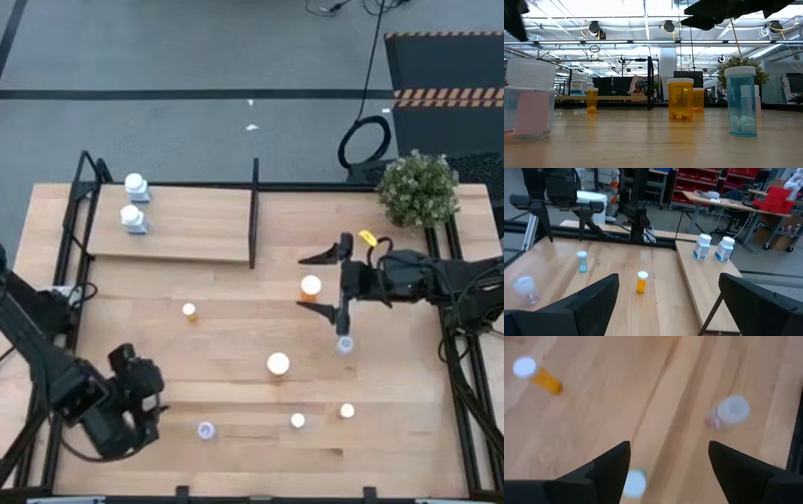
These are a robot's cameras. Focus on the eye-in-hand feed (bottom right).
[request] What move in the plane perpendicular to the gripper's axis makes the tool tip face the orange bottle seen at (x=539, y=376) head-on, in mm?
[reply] left: 158; up: 45
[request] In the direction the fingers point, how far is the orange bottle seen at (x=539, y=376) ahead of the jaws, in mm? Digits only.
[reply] 102
